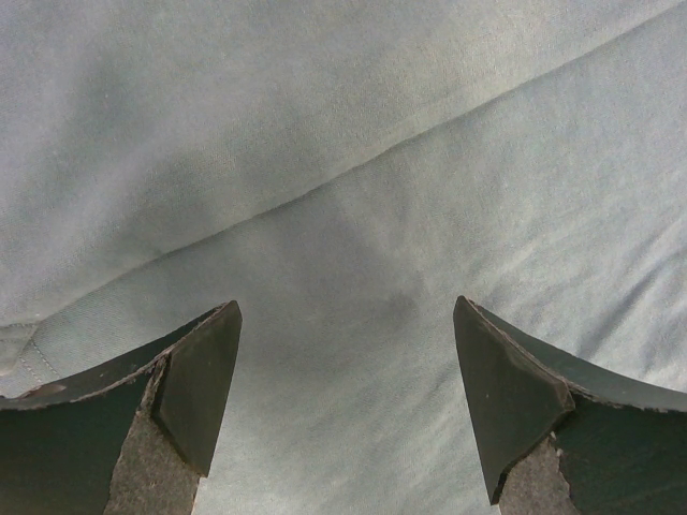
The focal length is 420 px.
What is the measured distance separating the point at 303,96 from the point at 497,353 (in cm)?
10.9

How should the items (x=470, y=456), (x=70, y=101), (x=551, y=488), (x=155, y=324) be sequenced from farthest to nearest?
(x=470, y=456)
(x=155, y=324)
(x=70, y=101)
(x=551, y=488)

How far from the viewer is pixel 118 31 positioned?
14.0 centimetres

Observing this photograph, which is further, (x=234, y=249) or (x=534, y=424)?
(x=234, y=249)

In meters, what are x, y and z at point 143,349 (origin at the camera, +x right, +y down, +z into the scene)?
(-0.050, 0.022, 0.101)

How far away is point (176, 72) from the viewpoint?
0.145 m

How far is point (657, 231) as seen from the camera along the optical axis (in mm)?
178

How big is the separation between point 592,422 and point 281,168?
125 millimetres

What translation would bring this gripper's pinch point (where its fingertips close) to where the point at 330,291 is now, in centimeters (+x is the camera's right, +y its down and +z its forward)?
(-0.6, -0.6, 1.9)

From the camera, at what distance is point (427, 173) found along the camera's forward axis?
0.162m

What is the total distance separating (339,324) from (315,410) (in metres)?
0.040

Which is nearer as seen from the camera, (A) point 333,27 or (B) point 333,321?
(A) point 333,27

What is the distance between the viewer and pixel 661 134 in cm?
16.8

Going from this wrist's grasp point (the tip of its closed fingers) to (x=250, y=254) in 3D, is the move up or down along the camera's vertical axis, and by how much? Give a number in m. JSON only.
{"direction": "up", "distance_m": 0.020}

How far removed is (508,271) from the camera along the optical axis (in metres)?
0.175

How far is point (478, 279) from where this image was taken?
17.4 cm

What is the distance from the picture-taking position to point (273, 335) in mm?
170

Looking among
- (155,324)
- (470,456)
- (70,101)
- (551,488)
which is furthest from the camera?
(470,456)

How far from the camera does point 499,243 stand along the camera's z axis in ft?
0.563

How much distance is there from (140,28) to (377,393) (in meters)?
0.164

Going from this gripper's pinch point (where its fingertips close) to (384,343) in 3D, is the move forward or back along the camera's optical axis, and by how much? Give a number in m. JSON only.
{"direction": "forward", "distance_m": 0.027}

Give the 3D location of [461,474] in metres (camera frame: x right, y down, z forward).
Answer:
(0.052, 0.101, 0.195)

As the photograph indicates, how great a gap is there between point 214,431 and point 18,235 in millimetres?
105

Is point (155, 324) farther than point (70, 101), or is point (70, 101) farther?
point (155, 324)

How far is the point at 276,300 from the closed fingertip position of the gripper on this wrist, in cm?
3.3

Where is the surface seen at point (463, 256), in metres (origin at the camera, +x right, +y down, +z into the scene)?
(0.046, -0.001, 0.171)

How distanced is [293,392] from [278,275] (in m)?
0.051
